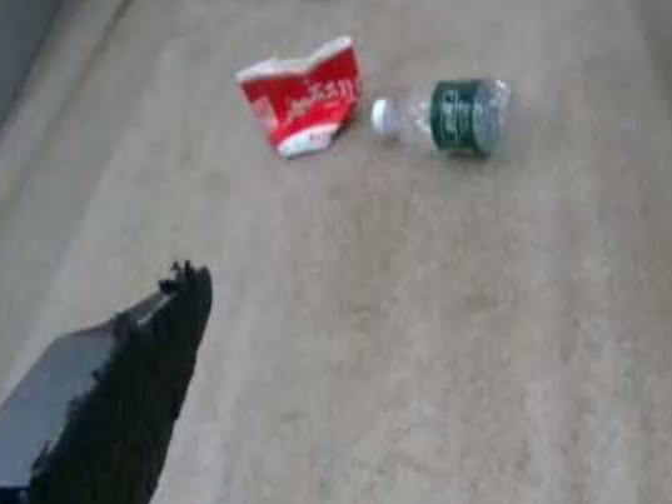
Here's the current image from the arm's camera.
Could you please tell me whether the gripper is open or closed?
Can't tell from this view
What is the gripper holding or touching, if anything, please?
Nothing that can be seen
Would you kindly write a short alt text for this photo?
A crumpled red-and-white package and a clear bottle with a green label lie on a beige-grey surface, with a dark gripper part at the lower left.
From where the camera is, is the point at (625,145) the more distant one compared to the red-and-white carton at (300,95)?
No
